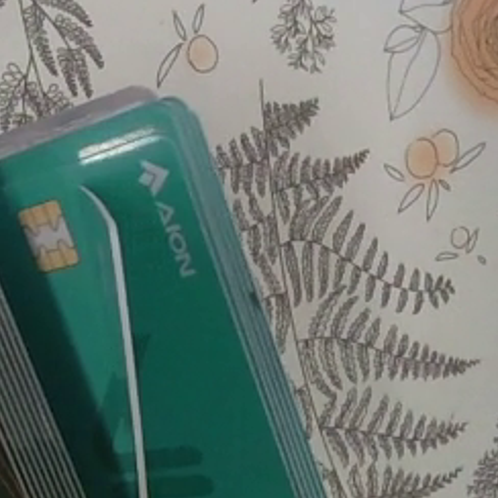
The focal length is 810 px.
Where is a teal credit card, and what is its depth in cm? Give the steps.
Location: (90, 223)
Edges: (54, 408), (246, 339)
Size in the image = √((246 − 54)² + (408 − 339)²) = 204 px
Actual size ≈ 3.2 cm
Depth = focal length × actual size / size in the image = 810 × 3.2 / 204 = 12.7 cm
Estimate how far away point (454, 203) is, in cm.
21.7
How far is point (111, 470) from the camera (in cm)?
12.5
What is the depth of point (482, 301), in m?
0.22
